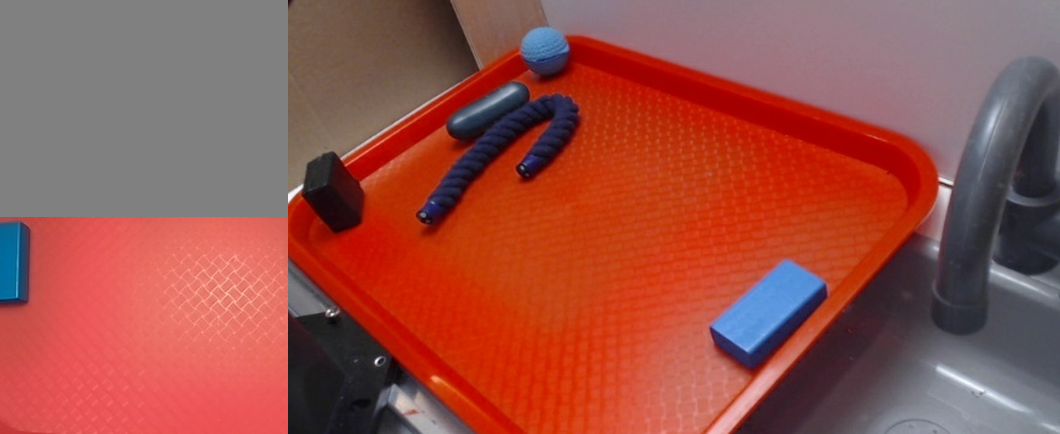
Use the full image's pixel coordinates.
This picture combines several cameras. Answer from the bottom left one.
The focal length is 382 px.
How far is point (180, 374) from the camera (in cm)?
28.6
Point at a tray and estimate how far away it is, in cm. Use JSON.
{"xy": [190, 417], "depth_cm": 28.3}
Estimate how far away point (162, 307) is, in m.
0.29
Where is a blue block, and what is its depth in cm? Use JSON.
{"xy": [6, 260], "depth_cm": 28.6}
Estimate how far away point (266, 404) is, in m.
0.28
